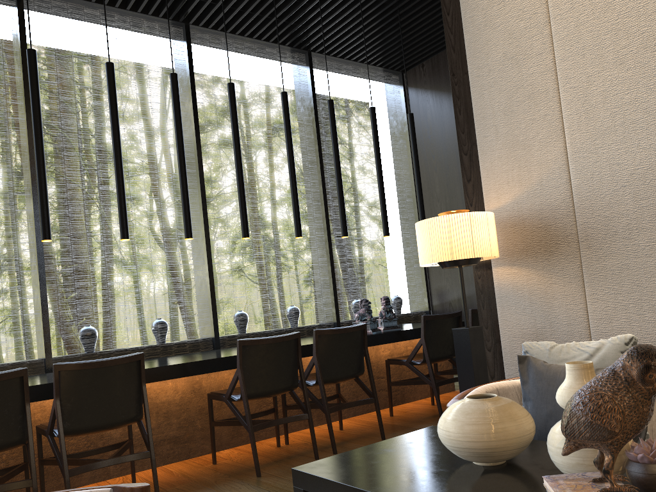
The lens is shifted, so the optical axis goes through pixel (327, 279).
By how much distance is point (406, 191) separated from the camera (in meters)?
7.37

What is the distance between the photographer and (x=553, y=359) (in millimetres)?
2158

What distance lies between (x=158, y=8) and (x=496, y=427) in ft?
18.0

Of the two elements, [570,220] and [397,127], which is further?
[397,127]

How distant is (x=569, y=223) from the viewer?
100 inches

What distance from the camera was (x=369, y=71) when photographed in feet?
23.9

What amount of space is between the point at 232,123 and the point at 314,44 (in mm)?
2432

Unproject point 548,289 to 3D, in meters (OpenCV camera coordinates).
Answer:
(1.03, 0.05, 2.65)

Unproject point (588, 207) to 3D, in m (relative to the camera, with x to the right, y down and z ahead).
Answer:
(1.14, -0.31, 2.47)

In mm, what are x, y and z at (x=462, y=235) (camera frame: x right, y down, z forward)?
(602, -198, 2545)

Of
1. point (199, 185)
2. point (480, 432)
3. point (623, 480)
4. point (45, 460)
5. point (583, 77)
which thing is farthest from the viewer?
point (199, 185)

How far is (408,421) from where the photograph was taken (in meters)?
4.50

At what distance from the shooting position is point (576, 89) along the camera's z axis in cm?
249

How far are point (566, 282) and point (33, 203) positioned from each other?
416 cm

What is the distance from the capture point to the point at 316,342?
12.5ft

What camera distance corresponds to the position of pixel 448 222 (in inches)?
101

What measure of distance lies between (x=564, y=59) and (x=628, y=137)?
18.8 inches

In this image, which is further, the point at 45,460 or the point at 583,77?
the point at 45,460

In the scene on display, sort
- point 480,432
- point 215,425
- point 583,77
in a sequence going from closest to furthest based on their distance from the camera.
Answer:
point 480,432
point 583,77
point 215,425

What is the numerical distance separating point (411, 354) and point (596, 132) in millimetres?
2498

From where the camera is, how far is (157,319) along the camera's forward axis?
5.26m

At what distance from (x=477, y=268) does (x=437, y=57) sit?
4.90 m

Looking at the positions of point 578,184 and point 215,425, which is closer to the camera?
point 578,184
